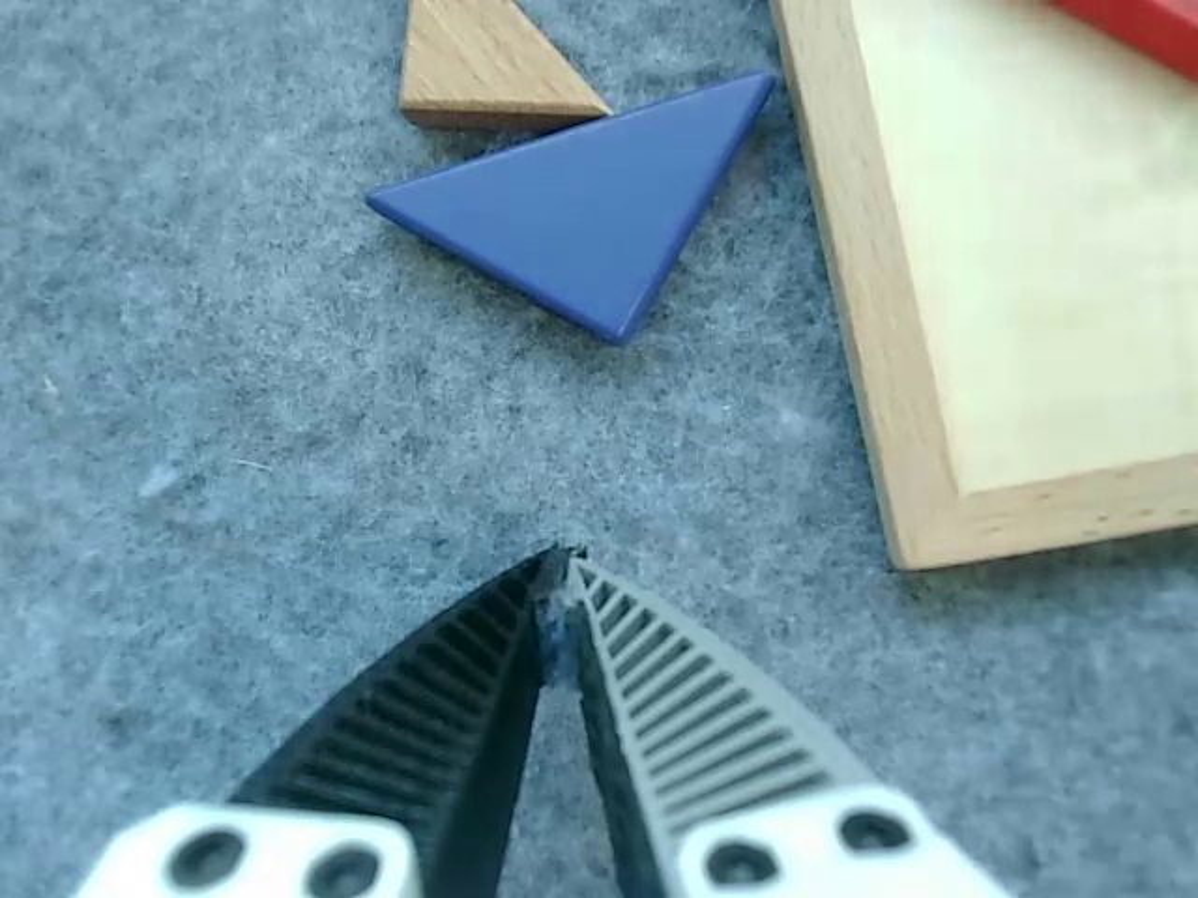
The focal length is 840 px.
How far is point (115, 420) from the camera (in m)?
0.143
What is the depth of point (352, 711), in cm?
9.4
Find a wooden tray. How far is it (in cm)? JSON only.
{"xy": [1004, 158], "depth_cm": 12.6}
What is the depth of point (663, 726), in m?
0.091
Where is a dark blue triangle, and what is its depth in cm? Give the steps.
Location: (581, 216)
Endpoints: (566, 129), (632, 336)
Size in pixels = sqrt((632 - 566)**2 + (336 - 129)**2) = 217 px
True size ~ 3.3 cm
Distance = focal length * true size / size in pixels = 840 * 3.3 / 217 = 12.8 cm
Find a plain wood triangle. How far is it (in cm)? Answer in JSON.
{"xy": [480, 66], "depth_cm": 13.2}
